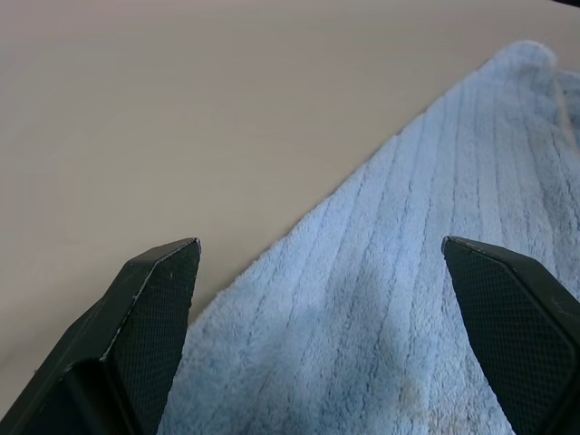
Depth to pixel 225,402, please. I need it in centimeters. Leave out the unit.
10.3

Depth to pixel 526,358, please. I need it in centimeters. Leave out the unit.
6.7

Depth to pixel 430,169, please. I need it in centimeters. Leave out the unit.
18.8

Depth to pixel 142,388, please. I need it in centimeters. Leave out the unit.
6.6

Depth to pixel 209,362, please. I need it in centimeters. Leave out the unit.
11.0

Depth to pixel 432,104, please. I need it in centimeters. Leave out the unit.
24.1

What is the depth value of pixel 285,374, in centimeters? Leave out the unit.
11.0

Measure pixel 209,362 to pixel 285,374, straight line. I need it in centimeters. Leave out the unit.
2.4

